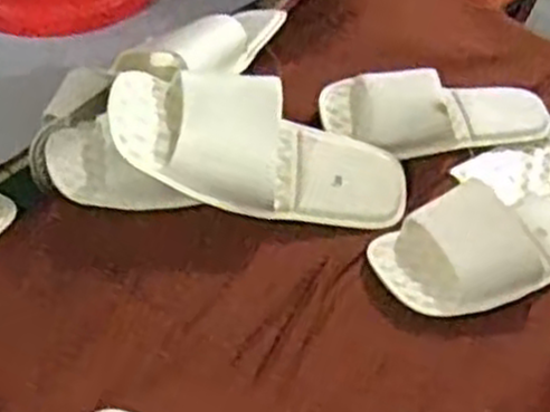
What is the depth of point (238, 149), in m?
0.73
